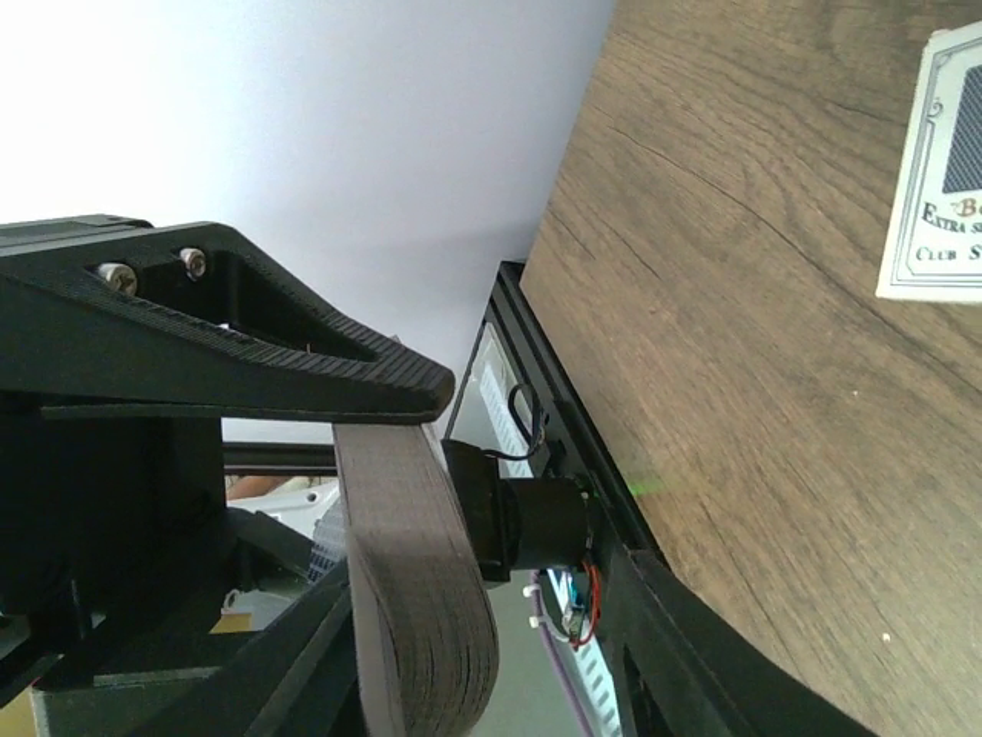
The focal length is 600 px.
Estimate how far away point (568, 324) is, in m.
0.485
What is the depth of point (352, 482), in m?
0.088
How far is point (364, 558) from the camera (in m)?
0.075
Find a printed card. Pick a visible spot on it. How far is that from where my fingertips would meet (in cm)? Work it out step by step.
Where the fingertips would meet: at (497, 584), depth ≈ 9.5 cm
Printed card: at (936, 169), depth ≈ 20.1 cm
Forward = object depth - fingertip depth = 20.1 - 9.5 = 10.6 cm
Right of the fingertips ≈ 15.1 cm
Down from the fingertips ≈ -10.2 cm
Straight-line distance = sqrt(forward^2 + right^2 + down^2) = sqrt(10.6^2 + 15.1^2 + (-10.2)^2) = 21.1 cm
